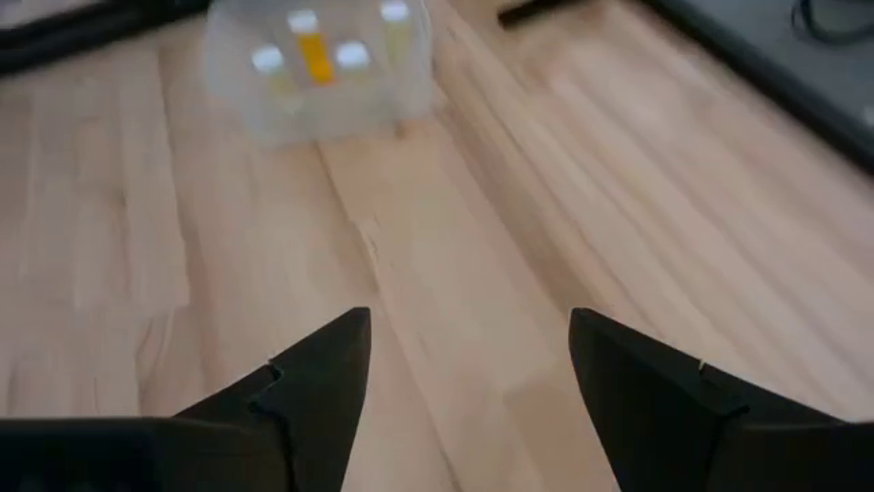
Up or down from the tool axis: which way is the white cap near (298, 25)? up
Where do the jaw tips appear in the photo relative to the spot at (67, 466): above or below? above
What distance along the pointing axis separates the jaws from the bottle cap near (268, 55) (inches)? ~13.0 inches
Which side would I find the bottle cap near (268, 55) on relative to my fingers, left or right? left
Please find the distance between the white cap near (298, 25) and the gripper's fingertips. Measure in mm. ~407 millimeters
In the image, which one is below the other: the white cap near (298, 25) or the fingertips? the fingertips
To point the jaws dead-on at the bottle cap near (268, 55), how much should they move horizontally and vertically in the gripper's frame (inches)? 6.2 inches to the left / 3.1 inches up
